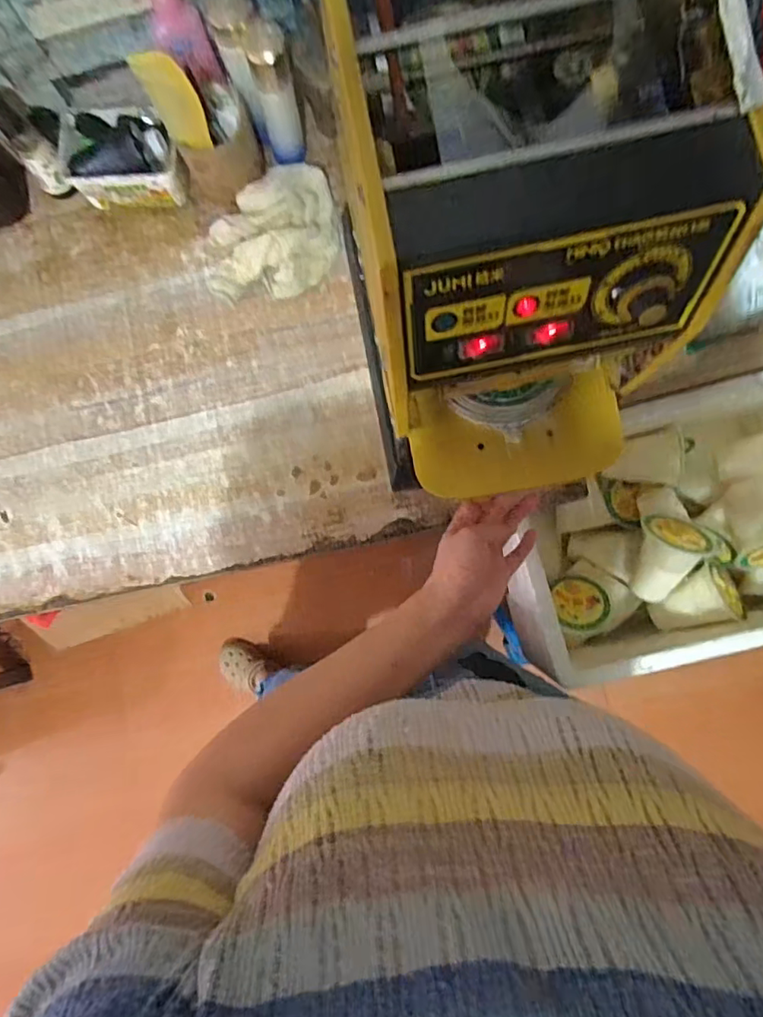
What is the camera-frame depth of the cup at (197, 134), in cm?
62.5
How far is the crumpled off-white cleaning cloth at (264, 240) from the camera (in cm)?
68.9
